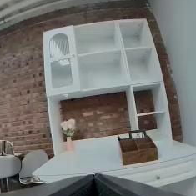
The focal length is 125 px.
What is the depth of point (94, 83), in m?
1.264
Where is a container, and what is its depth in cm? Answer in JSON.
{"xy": [137, 148], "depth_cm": 66.1}
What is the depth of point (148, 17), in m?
1.345
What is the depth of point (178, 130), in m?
1.261
